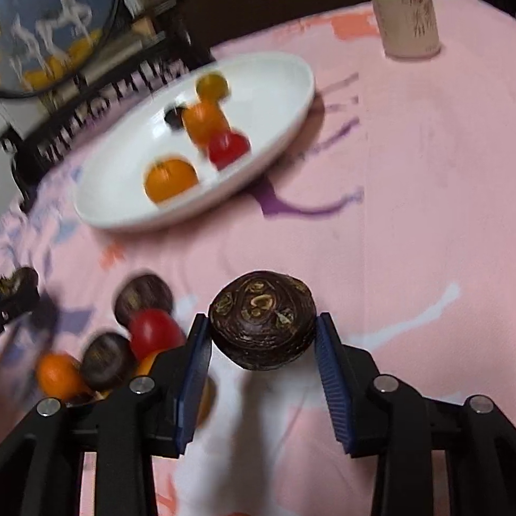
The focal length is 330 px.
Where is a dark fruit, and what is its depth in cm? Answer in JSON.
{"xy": [262, 319], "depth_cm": 11.2}
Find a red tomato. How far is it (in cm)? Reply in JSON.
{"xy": [153, 330], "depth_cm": 16.2}
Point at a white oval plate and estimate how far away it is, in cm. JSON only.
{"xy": [271, 86], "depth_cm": 31.1}
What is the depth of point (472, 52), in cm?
24.6
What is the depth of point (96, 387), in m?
0.160
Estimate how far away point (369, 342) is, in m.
0.140
